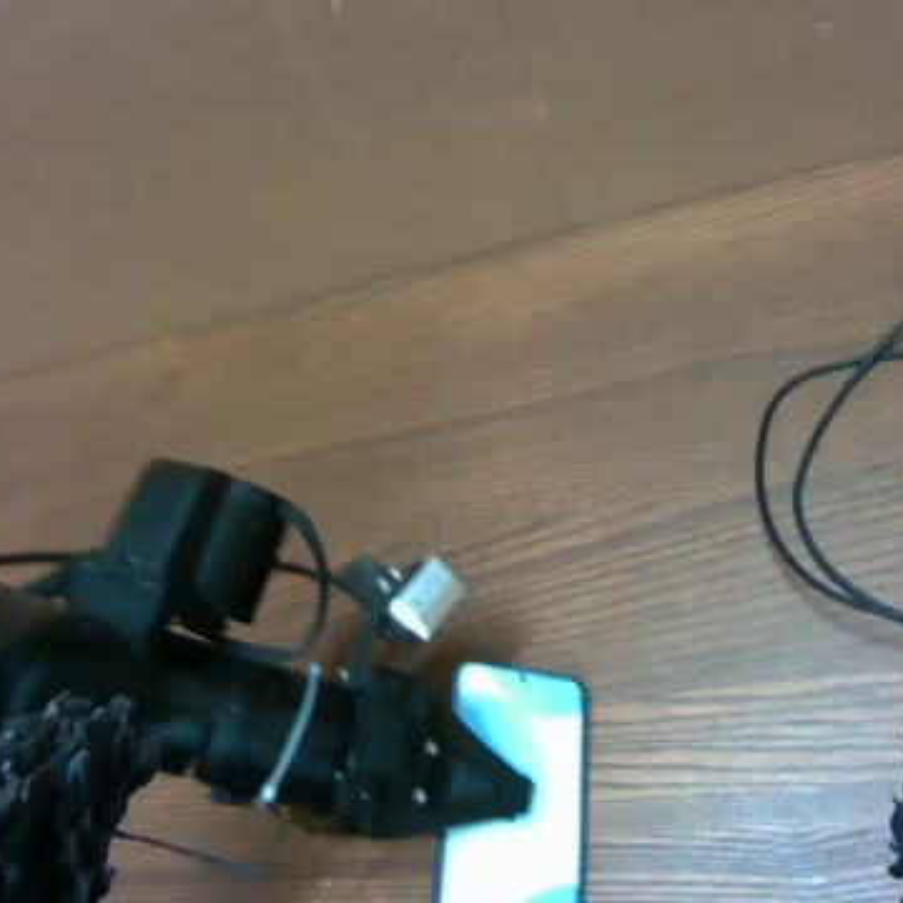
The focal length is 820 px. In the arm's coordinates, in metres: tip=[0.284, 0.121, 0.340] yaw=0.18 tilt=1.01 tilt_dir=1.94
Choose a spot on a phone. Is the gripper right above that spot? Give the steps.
Phone: at (512, 861)
Where the gripper would land: (745, 896)
Error right in the image ≈ -0.109 m
Error up in the image ≈ 0.016 m
Image right, in the arm's axes = (cos(yaw), sin(yaw)) = (cos(0.18), sin(0.18)) = (0.984, 0.179)
Image up, in the arm's axes = (-sin(yaw), cos(yaw)) = (-0.179, 0.984)
Move = error right × image right + error up × image up = -0.109 × (0.984, 0.179) + 0.016 × (-0.179, 0.984) = (-0.110, -0.004) m
New position = tip + move = (0.284, 0.121) + (-0.110, -0.004) = (0.174, 0.117) m
Length of the move = √((-0.110)² + (-0.004)²) = 0.110 m
Lined up (within 0.02 m)? 0.110 ≥ 0.02, so no
